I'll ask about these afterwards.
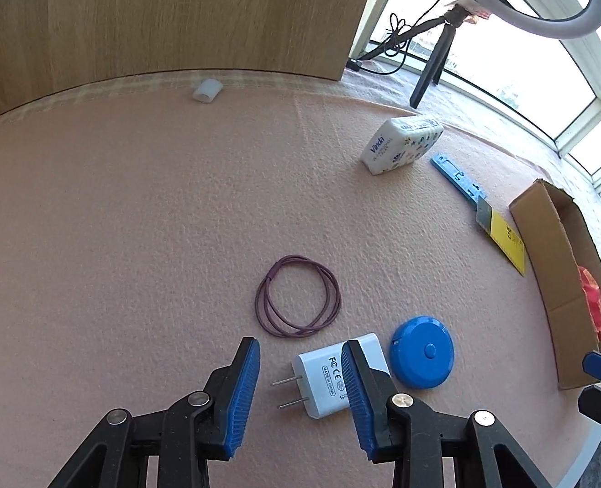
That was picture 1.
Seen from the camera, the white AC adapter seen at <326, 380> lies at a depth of 0.127 metres.
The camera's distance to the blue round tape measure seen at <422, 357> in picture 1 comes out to 0.155 metres.
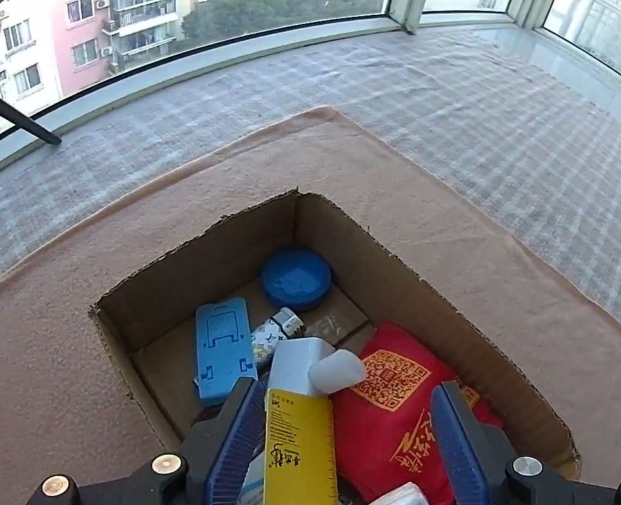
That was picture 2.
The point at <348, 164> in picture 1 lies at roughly 0.240 metres from the camera.
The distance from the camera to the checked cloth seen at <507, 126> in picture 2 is 0.528 metres.
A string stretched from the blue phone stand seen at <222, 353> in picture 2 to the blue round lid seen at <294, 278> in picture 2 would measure 0.076 metres.
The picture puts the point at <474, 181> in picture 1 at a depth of 0.297 metres.
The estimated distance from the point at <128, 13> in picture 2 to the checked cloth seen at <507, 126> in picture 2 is 0.561 metres.
